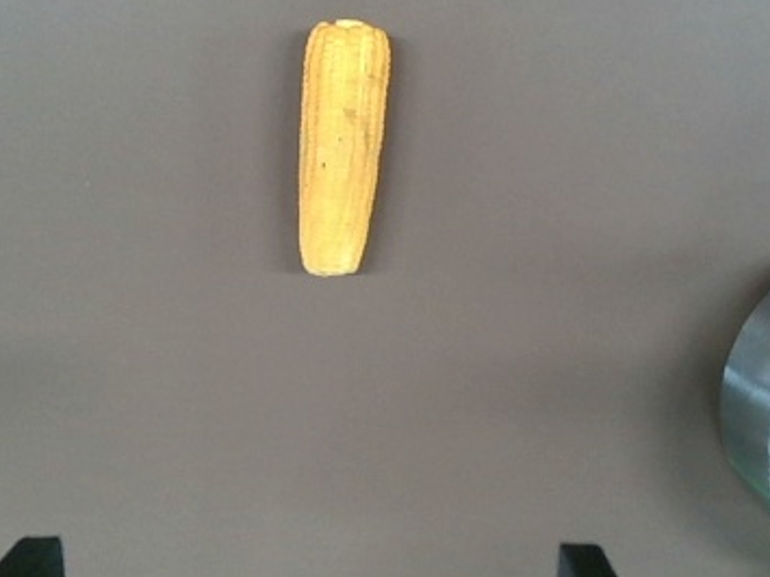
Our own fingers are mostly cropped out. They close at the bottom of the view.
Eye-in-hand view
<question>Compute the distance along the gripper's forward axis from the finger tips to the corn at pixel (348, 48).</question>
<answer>0.345m.</answer>
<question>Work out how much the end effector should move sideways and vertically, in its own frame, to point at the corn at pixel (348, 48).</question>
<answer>Left: 0.001m; up: 0.142m.</answer>
